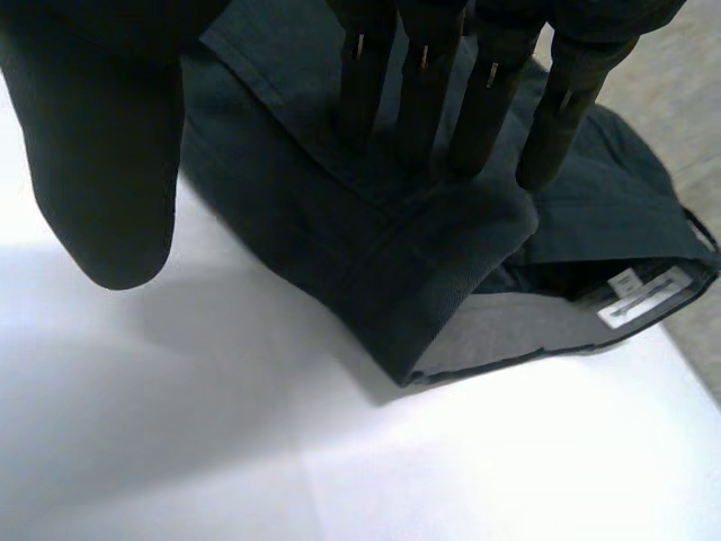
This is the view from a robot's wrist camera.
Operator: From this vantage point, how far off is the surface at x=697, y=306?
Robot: ~50.1 centimetres.
